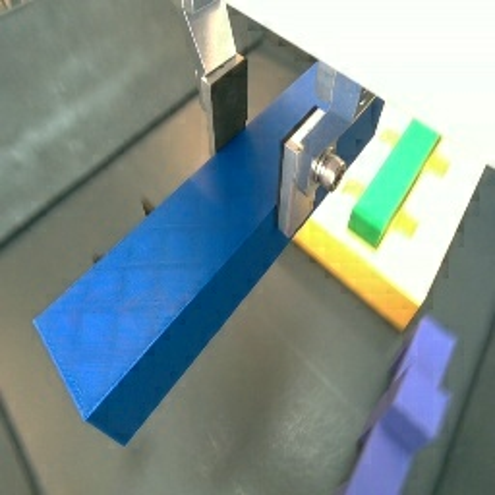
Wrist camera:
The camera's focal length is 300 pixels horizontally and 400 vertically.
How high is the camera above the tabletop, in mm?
336mm
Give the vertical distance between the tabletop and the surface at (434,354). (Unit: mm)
67mm
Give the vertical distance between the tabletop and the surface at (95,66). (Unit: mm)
77mm
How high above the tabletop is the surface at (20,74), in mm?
103mm
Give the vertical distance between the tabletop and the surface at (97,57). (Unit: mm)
84mm
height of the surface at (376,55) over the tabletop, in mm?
304mm
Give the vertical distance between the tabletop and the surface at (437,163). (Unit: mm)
55mm
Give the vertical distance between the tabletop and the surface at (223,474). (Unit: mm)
0mm
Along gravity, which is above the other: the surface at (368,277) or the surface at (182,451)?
the surface at (368,277)
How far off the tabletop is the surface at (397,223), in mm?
54mm
